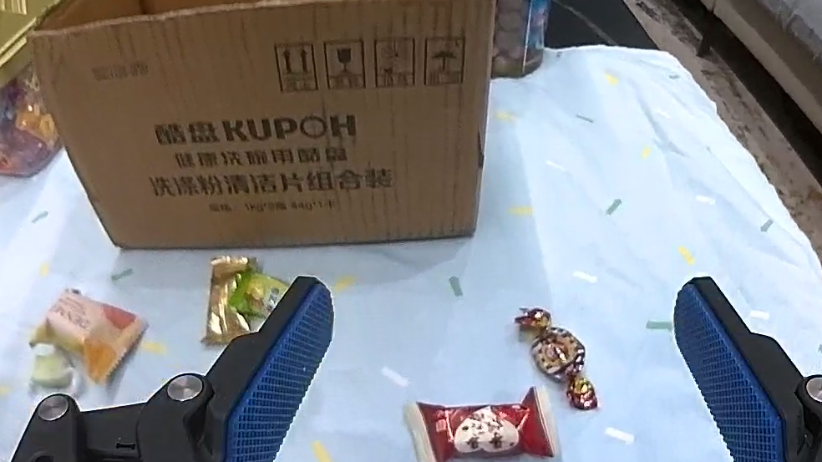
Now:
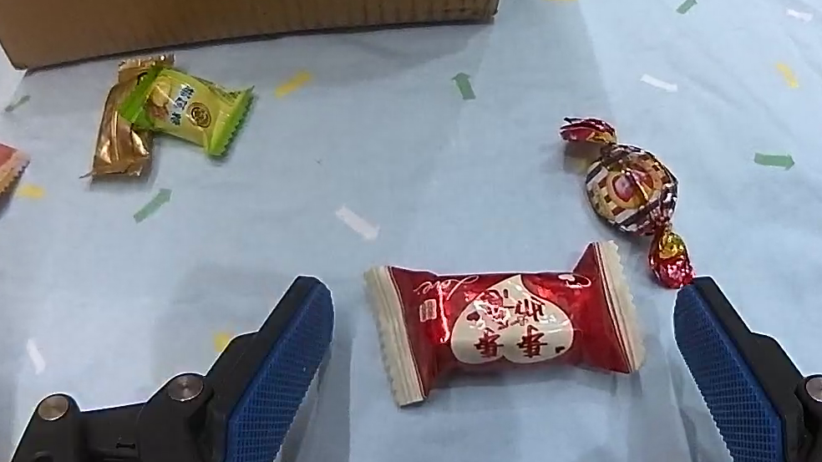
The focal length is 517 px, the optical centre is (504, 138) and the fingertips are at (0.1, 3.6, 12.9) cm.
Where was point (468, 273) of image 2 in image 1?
[462, 405]
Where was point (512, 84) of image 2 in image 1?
[486, 284]
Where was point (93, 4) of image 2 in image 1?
[190, 216]
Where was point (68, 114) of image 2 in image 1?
[172, 289]
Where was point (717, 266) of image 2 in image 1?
[616, 393]
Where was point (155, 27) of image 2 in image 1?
[238, 236]
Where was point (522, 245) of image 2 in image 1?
[493, 388]
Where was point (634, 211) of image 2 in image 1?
[558, 367]
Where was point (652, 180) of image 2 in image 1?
[568, 349]
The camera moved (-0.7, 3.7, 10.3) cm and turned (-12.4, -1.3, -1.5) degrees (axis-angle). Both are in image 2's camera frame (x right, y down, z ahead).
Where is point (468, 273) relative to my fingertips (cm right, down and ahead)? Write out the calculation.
In image 1: (462, 405)
Lens distortion: too large to triangulate
Depth ≈ 13.5 cm
Right of the camera = (x - centre x) * depth / focal length = (468 - 504) * 13.5 / 517 = -0.9 cm
Down from the camera = (y - centre y) * depth / focal length = (273 - 138) * 13.5 / 517 = 3.5 cm
From the fingertips = (right, down, depth) - fingertips = (-0.9, 3.5, 13.5) - (0.1, 3.6, 12.9) = (-1.0, -0.1, 0.6) cm
Between the fingers? maybe
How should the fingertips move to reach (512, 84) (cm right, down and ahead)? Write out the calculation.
In image 1: (486, 284)
Lens distortion: small
Corrected for the turn = (486, 284) rotated by (12.4, 1.3, 1.5) degrees = (496, 168)
Disparity in y = 168 - 84 = 84 px
Pixels from centre = 168 - 138 = 30 px
Depth = (focal length * move down - pixels from centre * move ahead) / disparity = (517 * 3.7 - 30 * 10.3) / 84 = (1912.9 - 309) / 84 = 1603.9 / 84 = 19.1 cm
Right of the camera = (x - centre x) * depth / focal length = (512 - 504) * 19.1 / 517 = 0.3 cm
Down from the camera = (y - centre y) * depth / focal length = (84 - 138) * 19.1 / 517 = -2.0 cm
From the fingertips = (right, down, depth) - fingertips = (0.3, -2.0, 19.1) - (0.1, 3.6, 12.9) = (0.2, -5.6, 6.2) cm
Between the fingers? no
